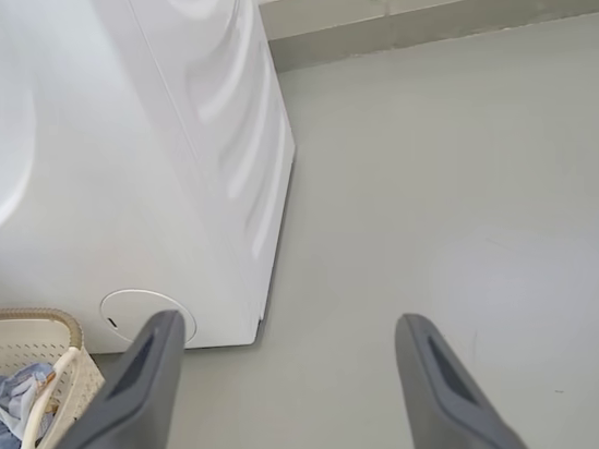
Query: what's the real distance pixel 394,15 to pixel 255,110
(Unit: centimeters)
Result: 53.1
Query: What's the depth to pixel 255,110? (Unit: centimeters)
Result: 68.3
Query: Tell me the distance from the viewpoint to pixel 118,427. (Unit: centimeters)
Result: 7.5
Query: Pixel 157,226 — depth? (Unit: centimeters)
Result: 48.4
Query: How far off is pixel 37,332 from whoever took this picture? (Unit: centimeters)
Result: 56.9
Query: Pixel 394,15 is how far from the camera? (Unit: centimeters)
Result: 107.8
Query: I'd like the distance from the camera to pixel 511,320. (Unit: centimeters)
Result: 55.9
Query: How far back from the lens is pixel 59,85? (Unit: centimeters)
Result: 39.5
